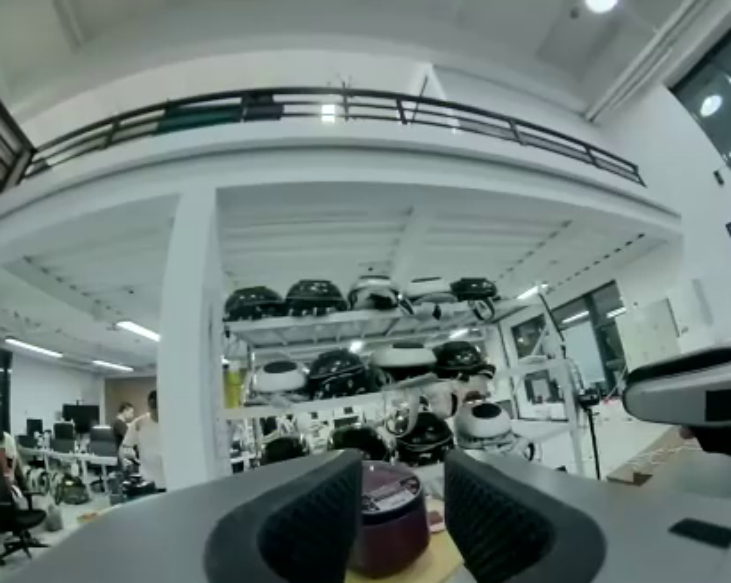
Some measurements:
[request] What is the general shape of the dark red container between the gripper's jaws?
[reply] Round, like a short cylinder.
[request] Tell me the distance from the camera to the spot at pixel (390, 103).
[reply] 2.3m
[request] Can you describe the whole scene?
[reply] A gripper with dark jaws is positioned around a dark red container in a bright, white indoor workspace. Behind it, a white rack holds rows of black and white rounded devices beneath a mezzanine with a dark railing. On the left, people stand near desks, monitors and office chairs.
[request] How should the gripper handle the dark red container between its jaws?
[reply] Grip its sides gently and keep it upright.
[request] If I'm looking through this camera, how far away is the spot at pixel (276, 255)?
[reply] 2.7m
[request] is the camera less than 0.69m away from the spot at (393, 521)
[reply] Yes
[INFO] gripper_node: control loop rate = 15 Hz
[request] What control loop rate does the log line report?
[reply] 15 Hz
